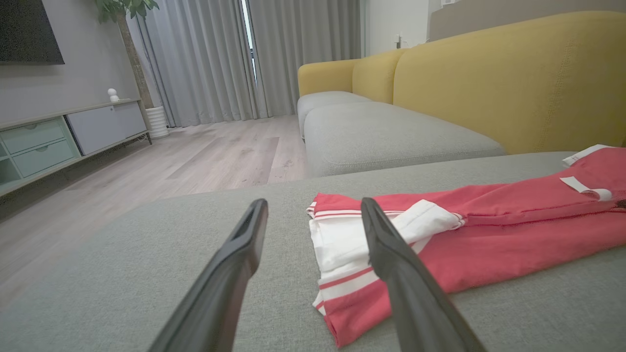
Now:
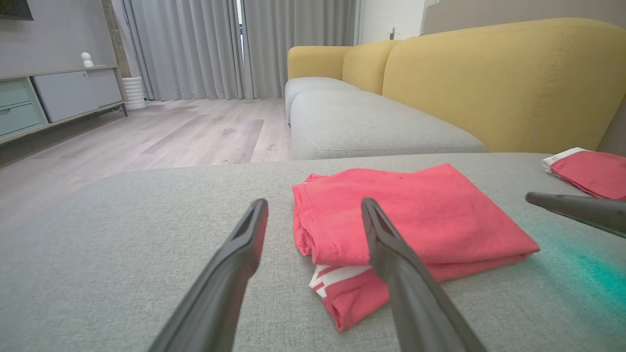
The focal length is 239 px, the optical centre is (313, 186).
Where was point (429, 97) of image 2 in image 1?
[441, 102]
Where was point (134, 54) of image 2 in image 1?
[155, 86]
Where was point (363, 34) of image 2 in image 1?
[370, 46]
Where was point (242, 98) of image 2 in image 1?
[257, 117]
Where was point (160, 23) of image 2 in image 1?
[177, 55]
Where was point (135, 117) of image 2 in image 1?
[159, 144]
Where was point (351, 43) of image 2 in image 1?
[358, 55]
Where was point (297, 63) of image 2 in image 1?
[307, 80]
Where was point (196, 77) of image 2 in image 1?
[213, 101]
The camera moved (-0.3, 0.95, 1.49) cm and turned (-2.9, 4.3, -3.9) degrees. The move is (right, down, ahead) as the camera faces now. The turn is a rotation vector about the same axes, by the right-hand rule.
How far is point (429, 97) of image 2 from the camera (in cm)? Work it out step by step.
Match in image 1: (441, 102)
Lens distortion: small
With the camera's turn undone = (441, 102) rotated by (2.9, -4.3, 3.9) degrees = (426, 100)
Disparity in x = 426 - 429 = -3 px, too small to triangulate
Depth ≈ 104.0 cm
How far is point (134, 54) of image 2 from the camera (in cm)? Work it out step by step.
Match in image 1: (155, 86)
Lens distortion: small
With the camera's turn undone = (155, 86) rotated by (2.9, -4.3, 3.9) degrees = (132, 53)
Disparity in x = 132 - 134 = -2 px, too small to triangulate
Depth ≈ 302.0 cm
